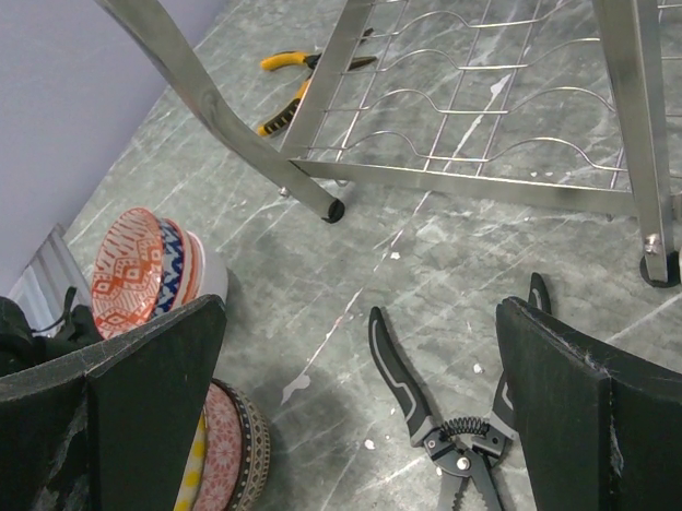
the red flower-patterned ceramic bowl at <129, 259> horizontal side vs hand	left
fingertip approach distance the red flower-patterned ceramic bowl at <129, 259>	0.199 m
